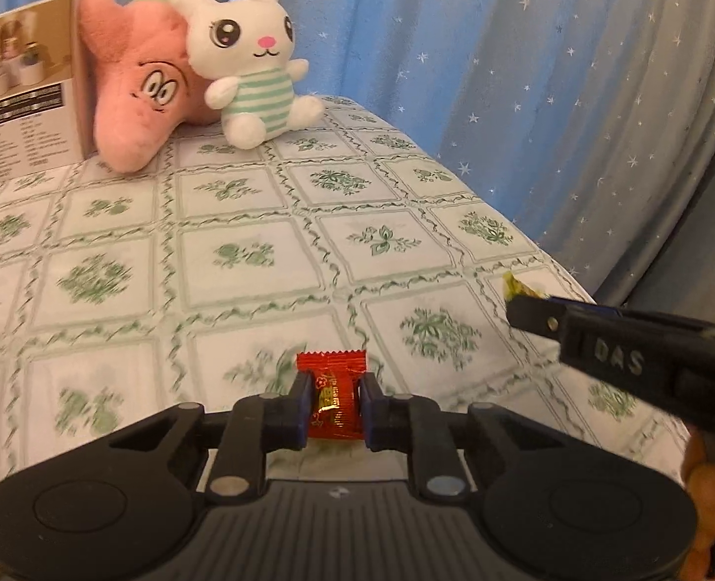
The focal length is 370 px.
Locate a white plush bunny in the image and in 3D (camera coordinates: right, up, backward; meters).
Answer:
(249, 71), at (-0.099, 0.205, -0.292)

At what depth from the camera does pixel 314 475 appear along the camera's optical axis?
14.6cm

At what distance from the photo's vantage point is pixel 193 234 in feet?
0.772

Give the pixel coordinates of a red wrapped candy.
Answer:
[331,398]

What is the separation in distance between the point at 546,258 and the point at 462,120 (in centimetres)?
46.9

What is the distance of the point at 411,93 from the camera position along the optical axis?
613 mm

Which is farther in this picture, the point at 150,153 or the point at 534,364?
the point at 150,153

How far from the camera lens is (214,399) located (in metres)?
0.160

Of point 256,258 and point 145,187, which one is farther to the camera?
point 145,187

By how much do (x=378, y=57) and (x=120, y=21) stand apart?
44.3 centimetres

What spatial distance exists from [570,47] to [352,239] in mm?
708

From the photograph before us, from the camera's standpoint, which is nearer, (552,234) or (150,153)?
(150,153)

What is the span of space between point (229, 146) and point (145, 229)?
0.151 meters

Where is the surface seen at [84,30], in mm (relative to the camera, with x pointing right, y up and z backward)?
(-253, 248, -209)

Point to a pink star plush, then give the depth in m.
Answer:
(145, 101), 0.268 m

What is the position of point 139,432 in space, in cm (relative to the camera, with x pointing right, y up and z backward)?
(-5.3, -3.5, -7.4)

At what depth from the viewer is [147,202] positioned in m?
0.250

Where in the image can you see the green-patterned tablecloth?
[249,254]

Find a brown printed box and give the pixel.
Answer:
(26, 111)

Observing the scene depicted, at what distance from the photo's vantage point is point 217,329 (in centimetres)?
18.8

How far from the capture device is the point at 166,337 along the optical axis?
6.92 inches

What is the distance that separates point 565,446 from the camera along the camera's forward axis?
6.8 cm
